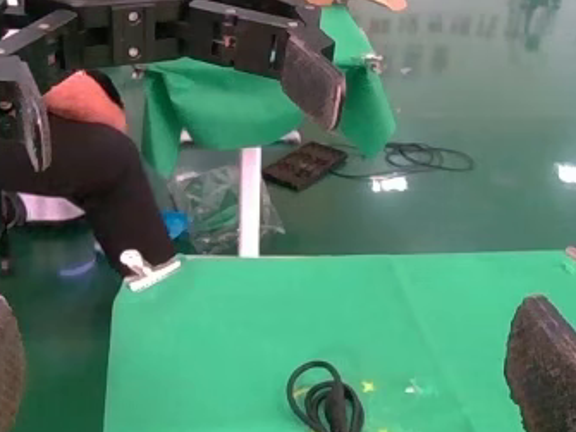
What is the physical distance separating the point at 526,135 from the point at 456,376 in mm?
2176

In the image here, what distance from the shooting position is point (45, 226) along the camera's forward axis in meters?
1.88

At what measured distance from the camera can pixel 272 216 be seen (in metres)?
2.23

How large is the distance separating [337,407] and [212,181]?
5.014 feet

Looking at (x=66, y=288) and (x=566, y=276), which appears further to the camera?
(x=66, y=288)

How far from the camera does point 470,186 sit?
2428mm

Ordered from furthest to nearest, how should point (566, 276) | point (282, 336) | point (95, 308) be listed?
point (95, 308) > point (566, 276) > point (282, 336)

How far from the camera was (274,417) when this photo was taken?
2.205 feet

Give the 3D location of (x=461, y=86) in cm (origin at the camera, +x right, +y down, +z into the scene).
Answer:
(67.8, -50.5, 310.0)

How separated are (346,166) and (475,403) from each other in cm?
183.7

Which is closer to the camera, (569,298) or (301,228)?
(569,298)

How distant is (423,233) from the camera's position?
7.149 ft

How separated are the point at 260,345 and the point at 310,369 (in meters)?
0.06

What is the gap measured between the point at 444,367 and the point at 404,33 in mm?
3051

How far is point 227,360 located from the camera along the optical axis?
73.1 cm

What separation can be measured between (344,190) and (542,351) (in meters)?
2.25

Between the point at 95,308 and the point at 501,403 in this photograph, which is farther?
the point at 95,308

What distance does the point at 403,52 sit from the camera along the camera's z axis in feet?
11.18

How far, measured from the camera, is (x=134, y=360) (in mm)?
721

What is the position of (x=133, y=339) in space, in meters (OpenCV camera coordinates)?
(-0.158, 0.126, 0.747)

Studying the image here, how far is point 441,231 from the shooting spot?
2.20 metres

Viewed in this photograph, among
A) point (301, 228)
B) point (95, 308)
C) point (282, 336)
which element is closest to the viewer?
point (282, 336)

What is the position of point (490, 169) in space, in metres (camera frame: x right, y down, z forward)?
(0.652, -0.146, 2.537)
